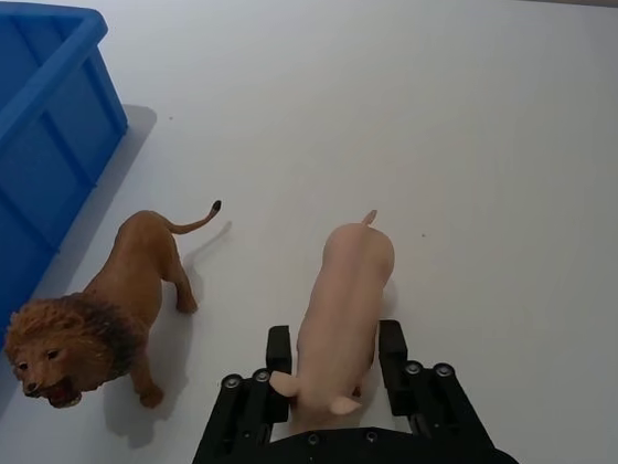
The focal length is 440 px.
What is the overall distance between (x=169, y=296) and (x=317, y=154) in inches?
4.92

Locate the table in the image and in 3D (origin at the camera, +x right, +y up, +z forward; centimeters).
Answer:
(523, 161), at (13.4, 4.4, 26.6)

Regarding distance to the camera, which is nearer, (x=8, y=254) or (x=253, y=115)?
(x=8, y=254)

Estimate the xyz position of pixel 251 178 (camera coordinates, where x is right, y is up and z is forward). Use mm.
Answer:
(-35, 32, 264)

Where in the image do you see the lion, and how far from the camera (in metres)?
(120, 299), 0.157 metres

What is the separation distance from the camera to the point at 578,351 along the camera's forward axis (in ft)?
0.639

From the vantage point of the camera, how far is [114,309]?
149 mm

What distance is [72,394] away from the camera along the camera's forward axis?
0.134m

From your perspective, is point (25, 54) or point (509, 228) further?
point (25, 54)

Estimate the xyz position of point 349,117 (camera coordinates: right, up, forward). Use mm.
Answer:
(28, 78, 296)

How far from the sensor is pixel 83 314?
0.139 m

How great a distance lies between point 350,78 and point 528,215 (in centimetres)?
16.2

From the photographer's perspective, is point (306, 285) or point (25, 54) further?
point (25, 54)

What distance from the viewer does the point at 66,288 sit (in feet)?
0.719

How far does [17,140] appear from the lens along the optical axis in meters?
0.190

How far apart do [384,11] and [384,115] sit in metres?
0.140

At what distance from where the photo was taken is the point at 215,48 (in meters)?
0.351

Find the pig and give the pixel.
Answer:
(349, 277)

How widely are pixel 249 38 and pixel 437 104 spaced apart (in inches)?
6.51

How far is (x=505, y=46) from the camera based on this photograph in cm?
34.0
